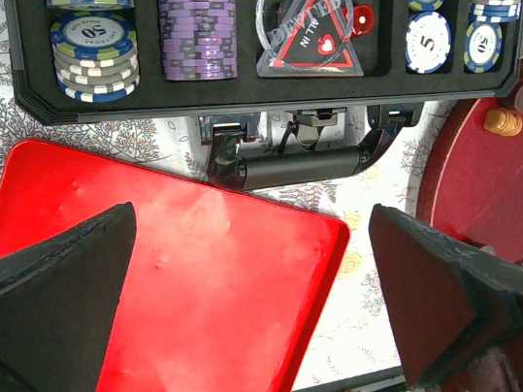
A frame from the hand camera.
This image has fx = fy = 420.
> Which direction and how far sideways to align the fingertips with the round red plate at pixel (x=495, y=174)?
Right by 22.6 centimetres.
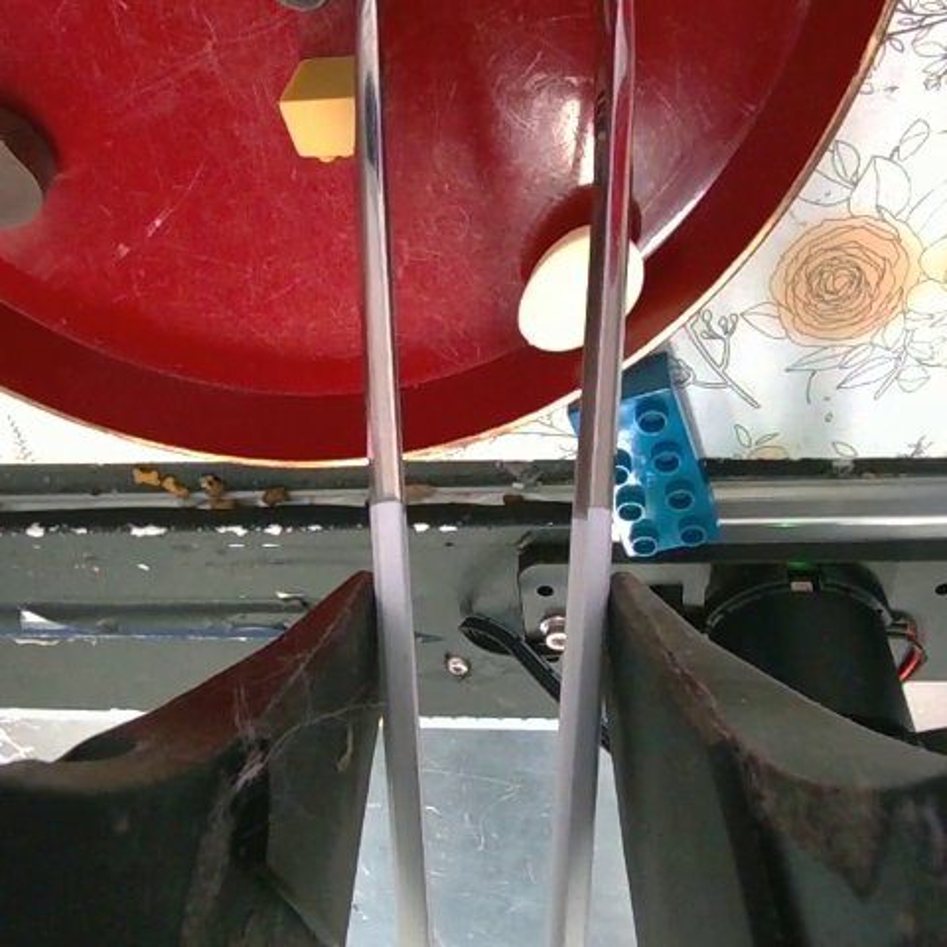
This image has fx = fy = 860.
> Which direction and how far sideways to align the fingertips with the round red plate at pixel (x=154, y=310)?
Left by 10.4 centimetres.
